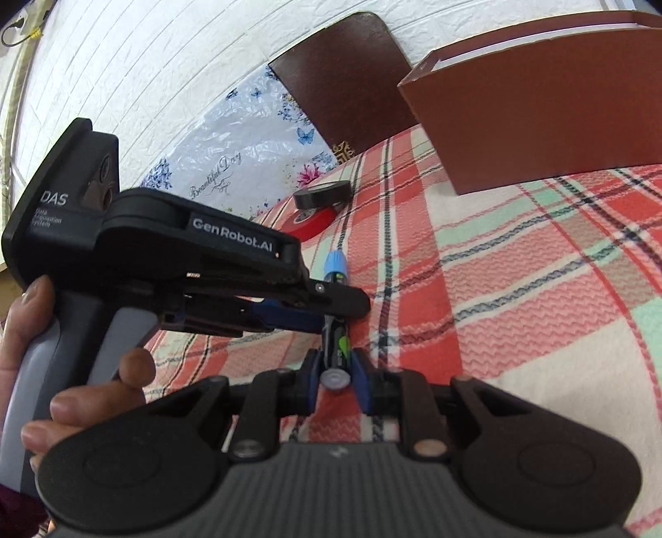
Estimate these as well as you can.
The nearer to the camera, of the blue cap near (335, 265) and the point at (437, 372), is the point at (437, 372).
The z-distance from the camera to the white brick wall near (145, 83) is 46.5 cm.
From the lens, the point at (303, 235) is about 35.1 cm away.
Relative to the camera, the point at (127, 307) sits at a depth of 11.3 cm.
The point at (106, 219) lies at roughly 8.6 cm from the camera.
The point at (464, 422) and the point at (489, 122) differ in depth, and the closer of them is the point at (464, 422).
